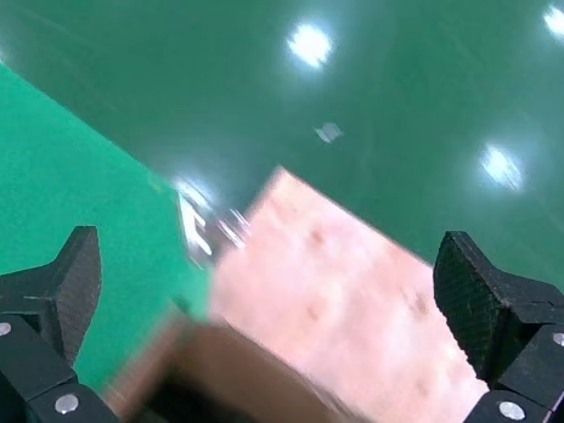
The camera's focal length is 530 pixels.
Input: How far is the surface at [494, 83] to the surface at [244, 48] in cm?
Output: About 32.0 centimeters.
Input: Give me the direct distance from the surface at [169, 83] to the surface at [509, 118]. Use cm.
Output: About 42.0 centimeters.
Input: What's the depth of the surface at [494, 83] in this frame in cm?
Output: About 69.7 centimeters.
